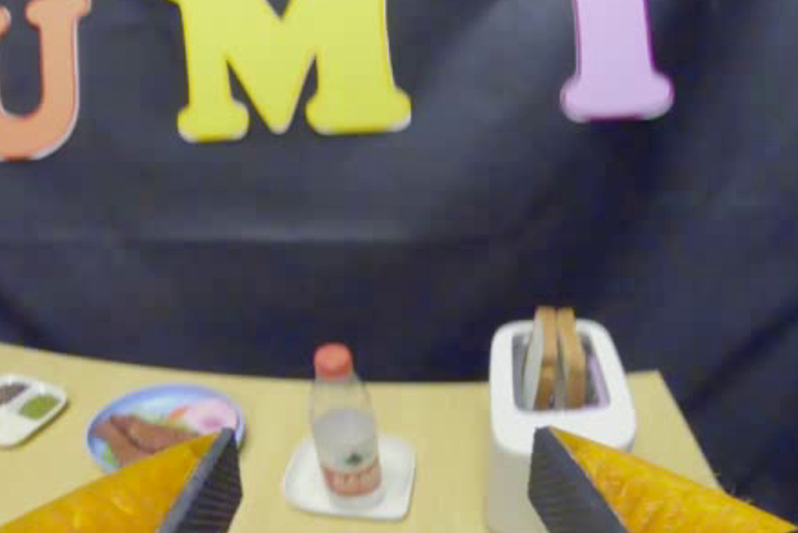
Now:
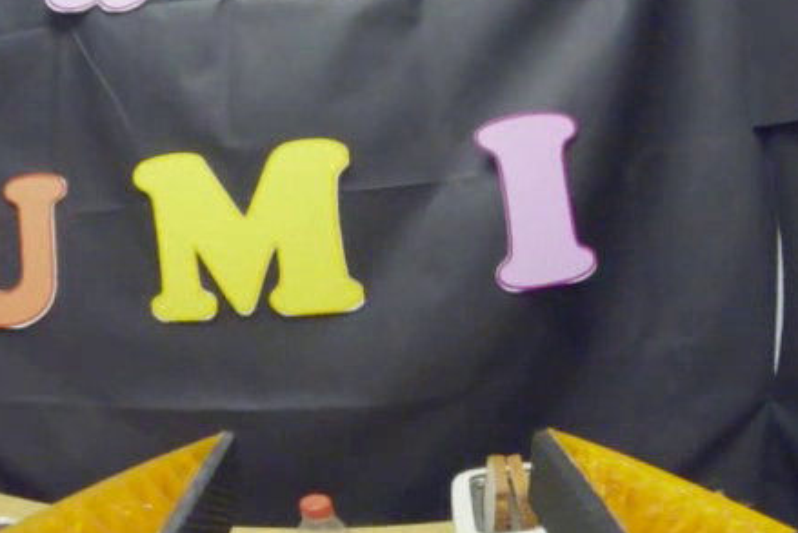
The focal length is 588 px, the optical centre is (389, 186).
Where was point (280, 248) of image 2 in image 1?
[320, 56]
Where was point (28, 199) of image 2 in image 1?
[50, 18]
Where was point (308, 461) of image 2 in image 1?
[335, 298]
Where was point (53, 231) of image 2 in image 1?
[76, 50]
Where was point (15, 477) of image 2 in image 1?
[34, 326]
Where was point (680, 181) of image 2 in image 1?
[767, 25]
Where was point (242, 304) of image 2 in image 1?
[276, 120]
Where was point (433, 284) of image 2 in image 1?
[488, 103]
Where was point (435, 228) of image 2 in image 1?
[494, 41]
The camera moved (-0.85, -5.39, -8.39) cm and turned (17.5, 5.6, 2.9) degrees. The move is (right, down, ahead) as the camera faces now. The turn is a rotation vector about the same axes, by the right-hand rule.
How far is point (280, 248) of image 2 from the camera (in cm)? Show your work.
In image 1: (320, 56)
Lens distortion: too large to triangulate
Depth by eye ≈ 86.7 cm
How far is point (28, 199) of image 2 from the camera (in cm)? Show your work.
In image 1: (50, 18)
Lens distortion: too large to triangulate
Depth by eye ≈ 85.6 cm
